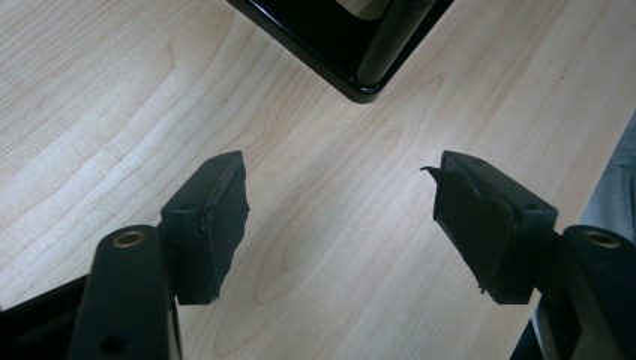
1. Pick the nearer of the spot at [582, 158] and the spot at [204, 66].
spot at [204, 66]
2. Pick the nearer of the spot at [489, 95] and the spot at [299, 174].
spot at [299, 174]
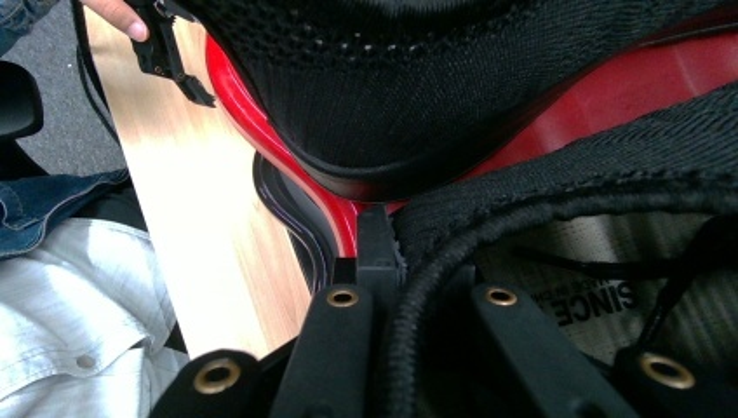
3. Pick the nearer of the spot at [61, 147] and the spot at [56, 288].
spot at [56, 288]
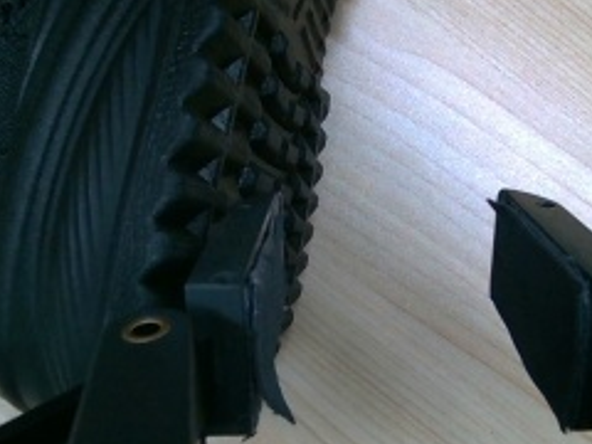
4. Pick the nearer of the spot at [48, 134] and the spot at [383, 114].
spot at [48, 134]
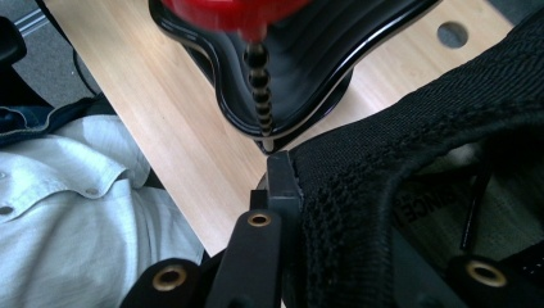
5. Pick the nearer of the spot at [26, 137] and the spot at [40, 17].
spot at [26, 137]
